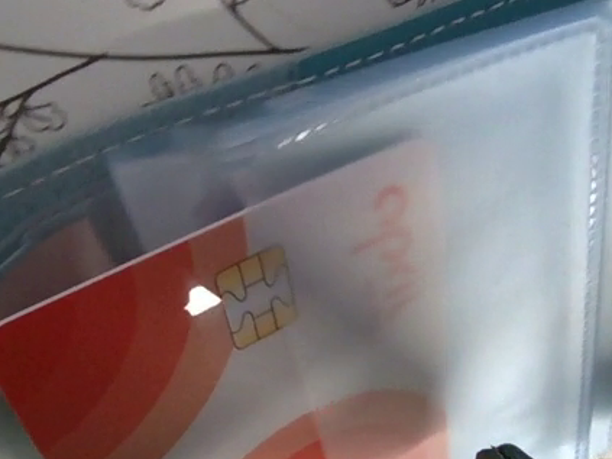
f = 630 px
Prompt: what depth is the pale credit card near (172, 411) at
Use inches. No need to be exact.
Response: Estimated at 3in.

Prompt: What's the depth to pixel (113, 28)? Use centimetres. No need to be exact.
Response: Maybe 7cm.

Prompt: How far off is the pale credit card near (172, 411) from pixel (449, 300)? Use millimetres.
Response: Approximately 41mm.

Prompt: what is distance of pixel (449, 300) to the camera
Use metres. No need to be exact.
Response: The depth is 0.09m.

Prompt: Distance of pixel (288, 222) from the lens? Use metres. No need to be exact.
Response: Depth: 0.07m.

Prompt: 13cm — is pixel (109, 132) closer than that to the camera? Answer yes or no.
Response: yes

